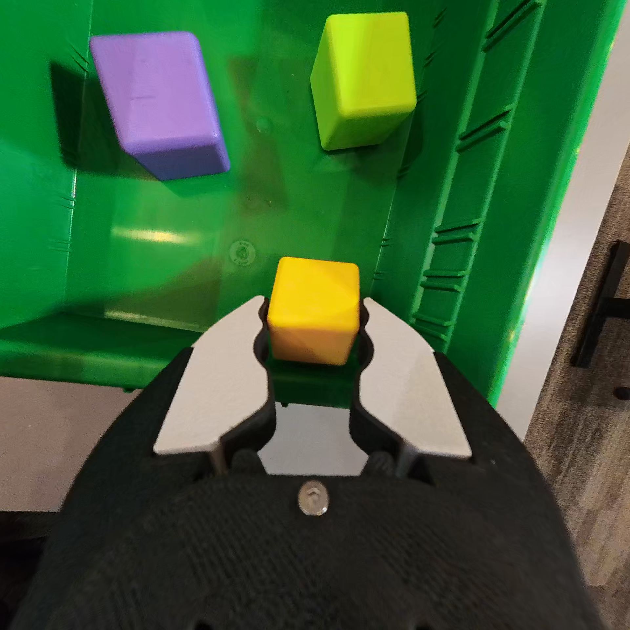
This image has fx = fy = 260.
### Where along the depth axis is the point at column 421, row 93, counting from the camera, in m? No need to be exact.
0.17 m

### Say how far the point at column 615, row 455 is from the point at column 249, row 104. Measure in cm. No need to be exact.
220 cm

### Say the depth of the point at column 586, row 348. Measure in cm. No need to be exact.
117 cm

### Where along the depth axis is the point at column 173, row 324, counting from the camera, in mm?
165 mm

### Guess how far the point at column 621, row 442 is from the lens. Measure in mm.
1378 mm

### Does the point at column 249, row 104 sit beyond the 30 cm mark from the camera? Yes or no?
no

